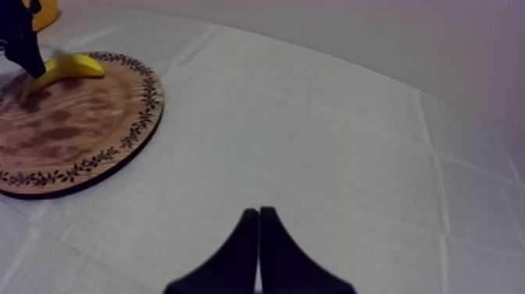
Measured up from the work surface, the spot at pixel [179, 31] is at 0 mm.
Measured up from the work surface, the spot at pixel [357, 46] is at 37 mm.
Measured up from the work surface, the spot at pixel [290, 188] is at 0 mm.
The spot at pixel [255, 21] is 23 mm above the work surface.
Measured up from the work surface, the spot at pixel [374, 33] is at 77 mm.
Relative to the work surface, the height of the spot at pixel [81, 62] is 25 mm.
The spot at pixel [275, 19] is 39 mm above the work surface.
